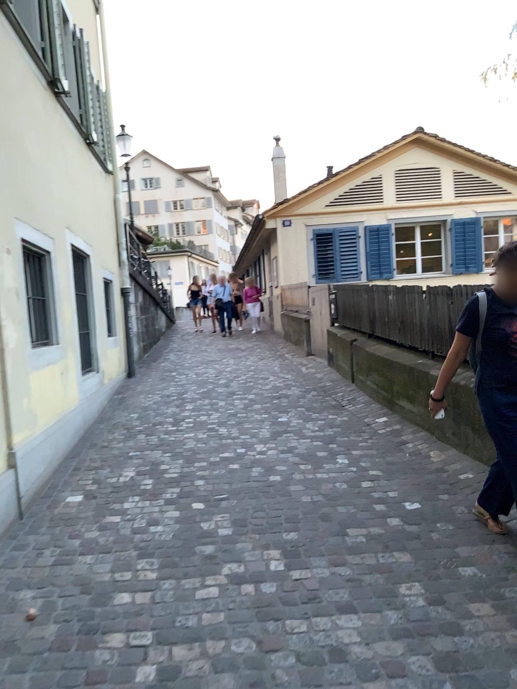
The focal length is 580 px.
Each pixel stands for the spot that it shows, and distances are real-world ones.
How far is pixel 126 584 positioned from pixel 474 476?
2340 millimetres

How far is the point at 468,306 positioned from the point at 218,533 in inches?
69.9

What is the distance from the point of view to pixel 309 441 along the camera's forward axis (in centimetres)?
490

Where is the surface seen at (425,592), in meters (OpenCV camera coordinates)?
(0.74, 1.12, 2.52)

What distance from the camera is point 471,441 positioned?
416cm

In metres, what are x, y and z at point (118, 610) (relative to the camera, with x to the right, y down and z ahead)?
(-0.58, 1.15, 2.42)

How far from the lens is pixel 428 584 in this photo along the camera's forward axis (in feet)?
8.49

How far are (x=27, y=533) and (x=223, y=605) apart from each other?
53.5 inches

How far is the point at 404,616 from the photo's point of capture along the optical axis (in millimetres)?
2352

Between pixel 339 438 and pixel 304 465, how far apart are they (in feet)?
2.60

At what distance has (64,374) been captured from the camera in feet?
15.8

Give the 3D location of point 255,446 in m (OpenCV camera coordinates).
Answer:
(-0.01, 0.91, 4.79)

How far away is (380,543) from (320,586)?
0.53 meters

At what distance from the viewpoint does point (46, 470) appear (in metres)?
3.94

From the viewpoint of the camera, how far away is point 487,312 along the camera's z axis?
276 cm

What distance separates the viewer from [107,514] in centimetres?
343

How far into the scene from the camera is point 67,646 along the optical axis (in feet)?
7.18

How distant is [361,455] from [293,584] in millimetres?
1983
